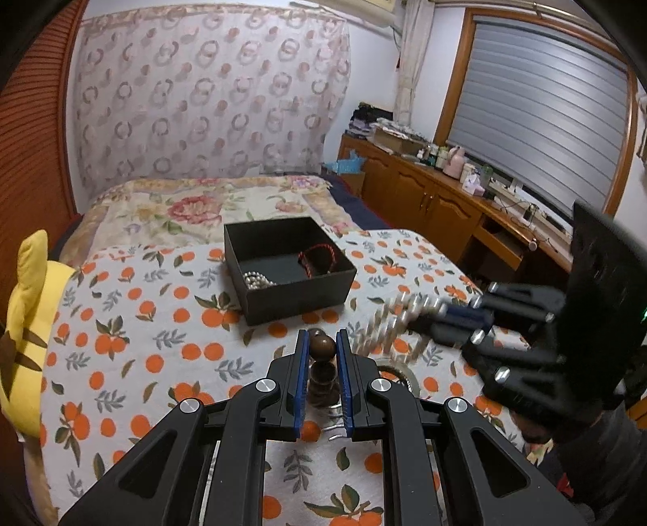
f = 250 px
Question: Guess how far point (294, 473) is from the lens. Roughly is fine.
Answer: Approx. 15 centimeters.

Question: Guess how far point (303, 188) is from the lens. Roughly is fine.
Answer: Approx. 133 centimeters.

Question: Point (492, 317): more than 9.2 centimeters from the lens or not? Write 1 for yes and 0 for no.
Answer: 1

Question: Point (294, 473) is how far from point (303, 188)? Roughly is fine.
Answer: Approx. 135 centimeters.

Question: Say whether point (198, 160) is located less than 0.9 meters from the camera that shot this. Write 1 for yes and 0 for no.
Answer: 0

